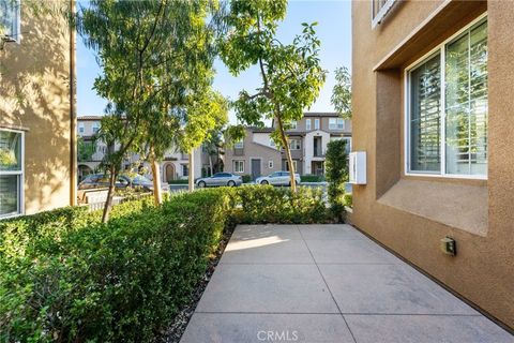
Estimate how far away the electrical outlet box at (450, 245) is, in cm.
318.8
